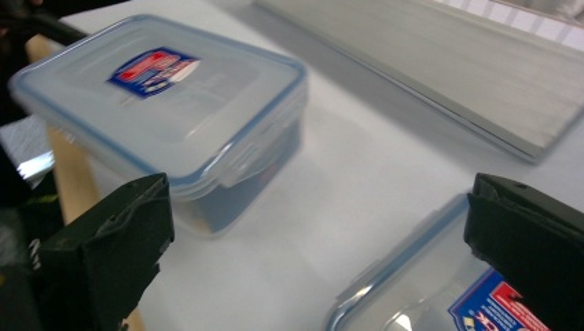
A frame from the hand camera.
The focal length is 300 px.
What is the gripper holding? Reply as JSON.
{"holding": null}
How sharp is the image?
Somewhat blurry and soft.
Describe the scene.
Two clear plastic containers with blue-edged lids and red and blue labels sit on a white surface, one at upper left and one partly in view at lower right. A long, flat, pale panel lies across the top right. Dark gripper fingers reach in from both sides near the bottom.
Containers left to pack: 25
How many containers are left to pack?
There are 25 containers left to pack.
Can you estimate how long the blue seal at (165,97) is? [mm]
Taking its longest dimension, the blue seal at (165,97) measures about 182 mm.
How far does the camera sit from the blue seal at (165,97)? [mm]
The depth of the blue seal at (165,97) is 185 mm.
